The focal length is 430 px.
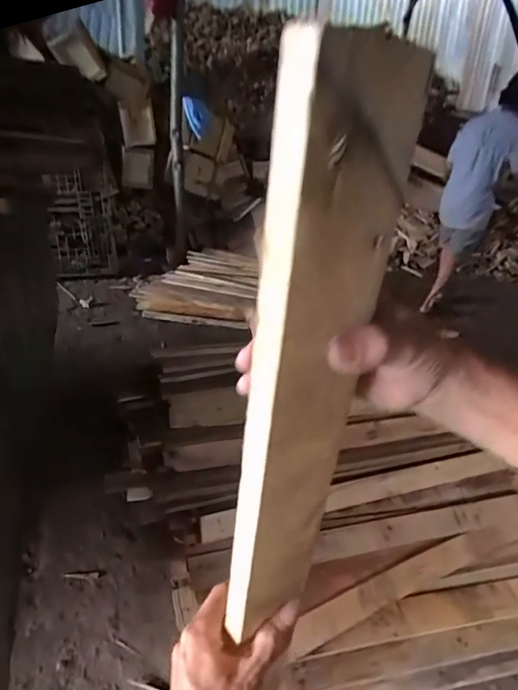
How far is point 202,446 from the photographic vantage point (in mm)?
1269

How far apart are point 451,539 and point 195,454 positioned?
0.81m

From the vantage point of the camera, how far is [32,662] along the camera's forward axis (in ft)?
3.86

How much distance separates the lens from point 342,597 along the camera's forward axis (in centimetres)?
116.2

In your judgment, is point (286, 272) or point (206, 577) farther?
point (206, 577)

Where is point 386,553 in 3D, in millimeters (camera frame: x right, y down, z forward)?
(365, 596, 1240)

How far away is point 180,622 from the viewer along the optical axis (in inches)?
45.63

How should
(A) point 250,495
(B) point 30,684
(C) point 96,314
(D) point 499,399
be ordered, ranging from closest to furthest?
(A) point 250,495
(D) point 499,399
(B) point 30,684
(C) point 96,314

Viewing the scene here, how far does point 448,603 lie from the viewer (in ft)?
4.10

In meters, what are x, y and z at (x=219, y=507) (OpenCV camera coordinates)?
(-0.109, 0.446, 1.188)

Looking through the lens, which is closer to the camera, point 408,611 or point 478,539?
point 408,611

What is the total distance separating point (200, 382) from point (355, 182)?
1.17m

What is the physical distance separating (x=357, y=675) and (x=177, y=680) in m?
1.03

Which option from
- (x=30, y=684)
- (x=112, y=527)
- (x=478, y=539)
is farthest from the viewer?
(x=112, y=527)

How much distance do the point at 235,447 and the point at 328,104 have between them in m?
1.22

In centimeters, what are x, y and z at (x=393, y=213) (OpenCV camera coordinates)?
(6.5, -6.4, 21.0)

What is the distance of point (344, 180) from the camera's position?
18.0cm

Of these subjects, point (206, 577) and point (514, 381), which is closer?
point (514, 381)

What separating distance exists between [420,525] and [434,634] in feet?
0.91

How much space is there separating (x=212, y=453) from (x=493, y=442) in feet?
3.42

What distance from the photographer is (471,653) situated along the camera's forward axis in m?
1.20

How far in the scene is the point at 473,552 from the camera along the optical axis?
1334 mm

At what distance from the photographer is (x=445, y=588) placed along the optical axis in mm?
1270
